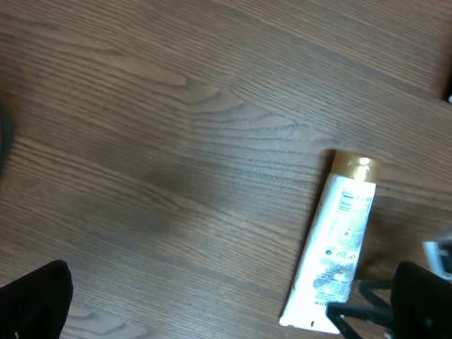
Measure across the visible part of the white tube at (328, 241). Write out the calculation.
True size ≈ 5.7 cm
Edges: (308, 236), (359, 251)
Size in pixels = √((359 − 308)² + (251 − 236)²) = 53 px
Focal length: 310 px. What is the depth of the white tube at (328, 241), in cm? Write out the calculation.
Distance from the camera = focal length × true size / size in pixels = 310 × 5.7 / 53 = 33.3 cm
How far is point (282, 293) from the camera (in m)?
0.361
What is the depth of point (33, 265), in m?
0.337
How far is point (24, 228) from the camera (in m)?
0.333
